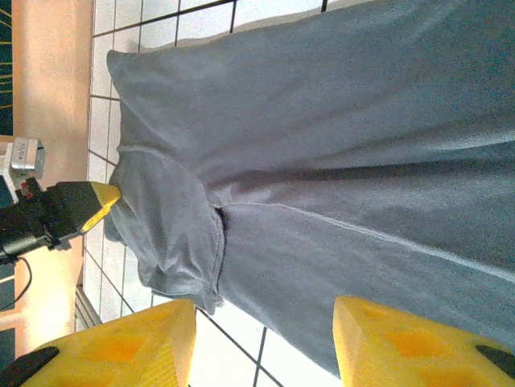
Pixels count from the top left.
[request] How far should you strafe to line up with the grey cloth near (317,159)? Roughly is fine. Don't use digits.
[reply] Four centimetres right
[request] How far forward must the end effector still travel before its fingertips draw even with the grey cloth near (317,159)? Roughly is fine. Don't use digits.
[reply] Thirteen centimetres
